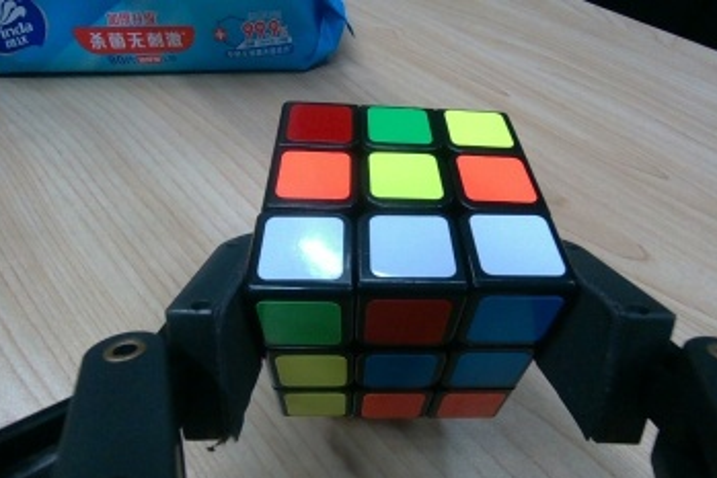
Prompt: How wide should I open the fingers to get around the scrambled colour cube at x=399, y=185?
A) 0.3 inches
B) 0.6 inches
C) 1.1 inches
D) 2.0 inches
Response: D

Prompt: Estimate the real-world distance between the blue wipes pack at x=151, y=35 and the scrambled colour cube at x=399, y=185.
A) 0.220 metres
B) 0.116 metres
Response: A

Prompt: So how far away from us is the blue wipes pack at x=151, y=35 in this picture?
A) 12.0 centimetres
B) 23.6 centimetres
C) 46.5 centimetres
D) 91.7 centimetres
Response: B

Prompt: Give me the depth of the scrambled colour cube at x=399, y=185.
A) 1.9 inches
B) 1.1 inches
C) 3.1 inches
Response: C

